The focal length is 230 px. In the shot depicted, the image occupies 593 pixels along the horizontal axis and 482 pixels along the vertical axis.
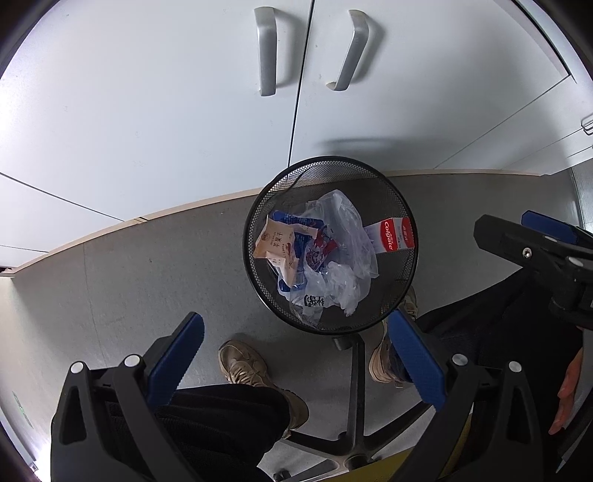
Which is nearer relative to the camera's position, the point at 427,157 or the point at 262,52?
the point at 262,52

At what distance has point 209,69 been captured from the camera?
0.124m

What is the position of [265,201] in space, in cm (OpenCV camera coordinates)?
(-4.0, -5.9, 28.7)

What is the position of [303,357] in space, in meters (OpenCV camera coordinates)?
(0.017, 0.270, 0.512)

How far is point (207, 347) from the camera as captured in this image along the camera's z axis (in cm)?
49.8

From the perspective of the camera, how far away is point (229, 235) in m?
0.522

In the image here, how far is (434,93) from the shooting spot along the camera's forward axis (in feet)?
0.571

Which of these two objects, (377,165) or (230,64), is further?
(377,165)

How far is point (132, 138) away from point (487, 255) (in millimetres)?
939

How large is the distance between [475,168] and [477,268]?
1.091ft

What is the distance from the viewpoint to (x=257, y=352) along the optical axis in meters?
0.504

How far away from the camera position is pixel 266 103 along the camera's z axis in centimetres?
18.5

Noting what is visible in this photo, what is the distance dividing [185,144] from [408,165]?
414 mm

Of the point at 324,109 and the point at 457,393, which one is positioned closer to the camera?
the point at 457,393

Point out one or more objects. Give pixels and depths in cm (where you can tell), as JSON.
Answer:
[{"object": "black wire-mesh trash bin", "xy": [331, 245]}, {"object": "grey floor", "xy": [148, 267], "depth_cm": 49.9}, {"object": "beige snack packet", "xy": [276, 247]}, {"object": "crumpled clear plastic bag", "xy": [345, 256]}, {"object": "blue wrapper", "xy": [300, 244]}]

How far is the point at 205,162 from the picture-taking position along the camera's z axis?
0.279 meters

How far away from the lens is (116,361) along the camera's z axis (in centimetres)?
46.3

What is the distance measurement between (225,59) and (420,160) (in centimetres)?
40.5
